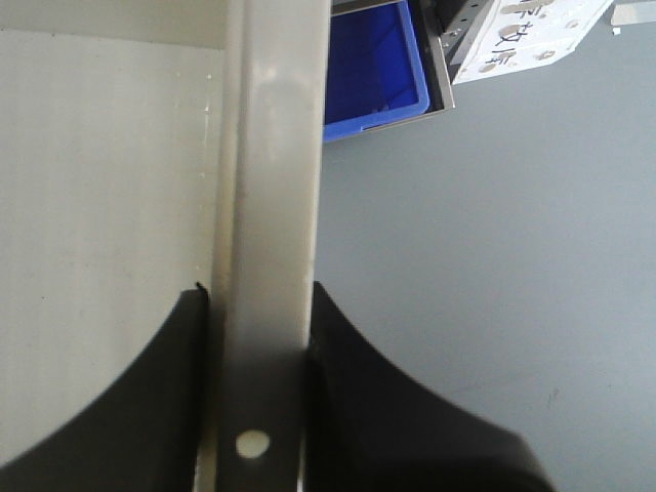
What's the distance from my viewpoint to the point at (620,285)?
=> 1158 millimeters.
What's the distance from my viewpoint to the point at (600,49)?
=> 1141 millimeters.
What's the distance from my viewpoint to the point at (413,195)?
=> 1138 millimeters.
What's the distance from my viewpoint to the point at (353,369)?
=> 81 millimeters.
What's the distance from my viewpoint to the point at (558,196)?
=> 1159 millimeters.
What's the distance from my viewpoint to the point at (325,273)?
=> 1101 millimeters.
